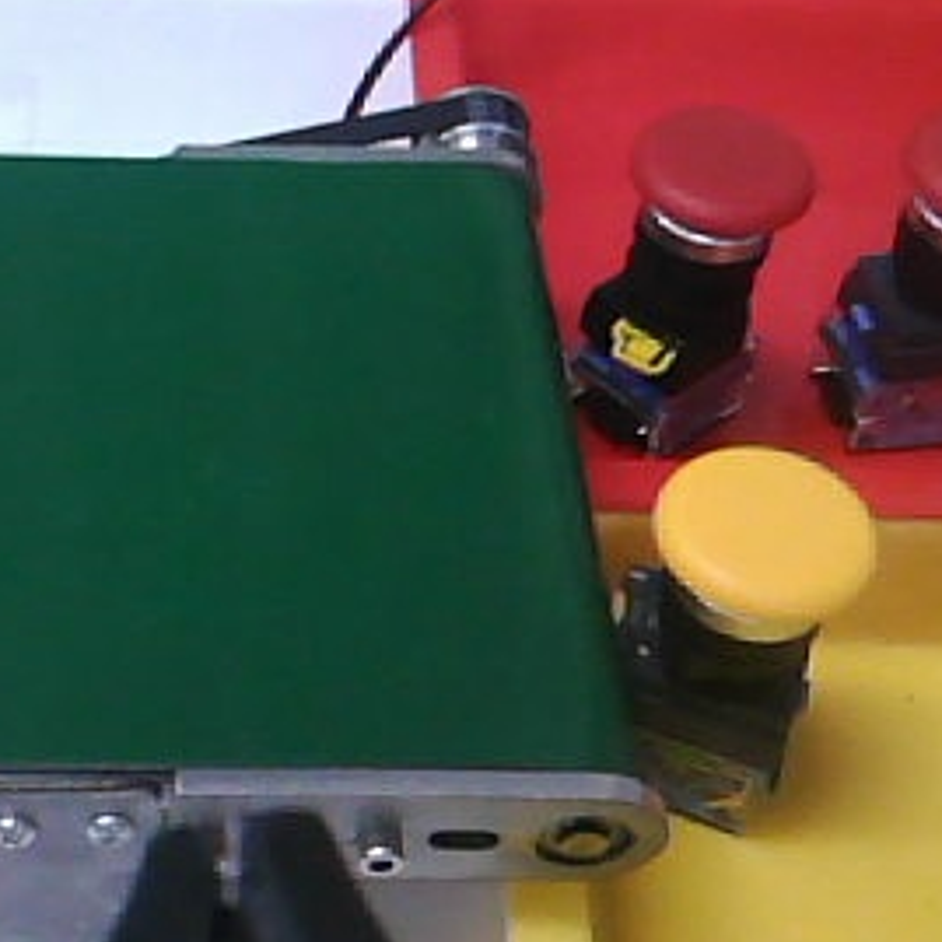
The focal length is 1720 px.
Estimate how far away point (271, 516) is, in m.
0.306
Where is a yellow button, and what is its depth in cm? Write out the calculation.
Position in the image: (758, 527)
Opposite edges: (705, 457), (827, 615)
Apparent size = sqrt((827 - 705)**2 + (615 - 457)**2) = 200 px
True size ~ 3.5 cm
Distance = focal length * true size / apparent size = 1720 * 3.5 / 200 = 30.1 cm
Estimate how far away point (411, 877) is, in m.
0.285
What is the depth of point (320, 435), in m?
0.318
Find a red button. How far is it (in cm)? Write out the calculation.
Position in the image: (719, 173)
Opposite edges: (632, 171), (810, 171)
Apparent size = 810 - 632 = 178 px
True size ~ 3.6 cm
Distance = focal length * true size / apparent size = 1720 * 3.6 / 178 = 34.8 cm
